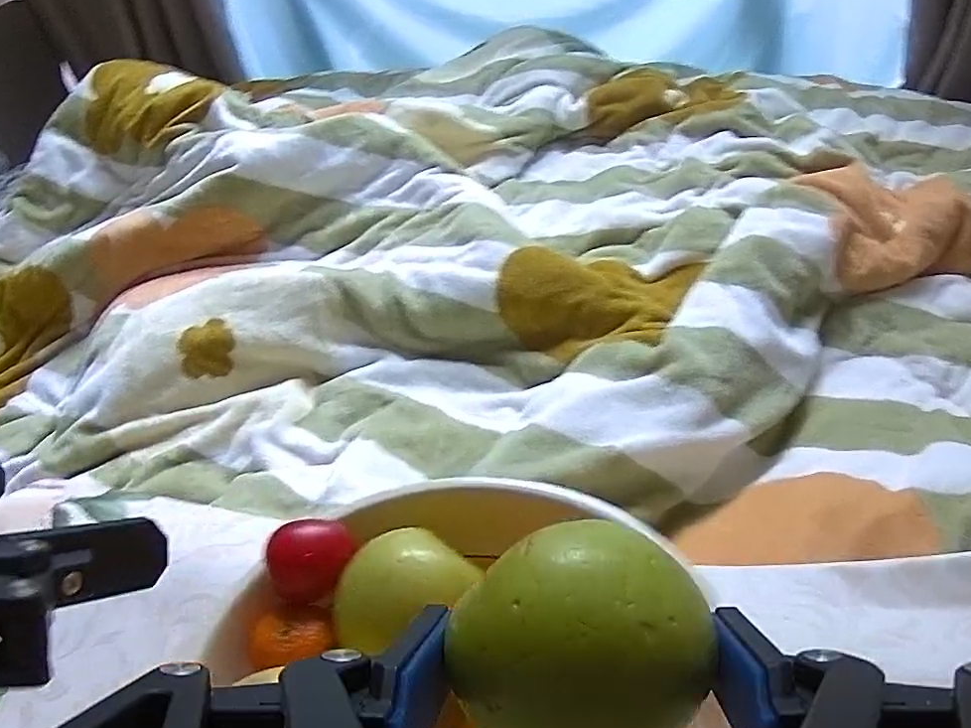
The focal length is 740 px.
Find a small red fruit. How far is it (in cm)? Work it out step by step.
Position in the image: (304, 554)
Edge pixels: (310, 519), (310, 602)
Apparent size = 602 − 519 = 83 px
True size ≈ 2.9 cm
Distance = focal length × true size ÷ apparent size = 740 × 2.9 ÷ 83 = 25.9 cm
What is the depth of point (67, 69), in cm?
114.3
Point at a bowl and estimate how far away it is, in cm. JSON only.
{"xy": [480, 513], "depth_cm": 26.9}
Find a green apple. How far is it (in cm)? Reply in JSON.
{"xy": [579, 657], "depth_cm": 10.7}
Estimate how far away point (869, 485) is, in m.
0.467
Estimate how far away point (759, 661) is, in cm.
10.4
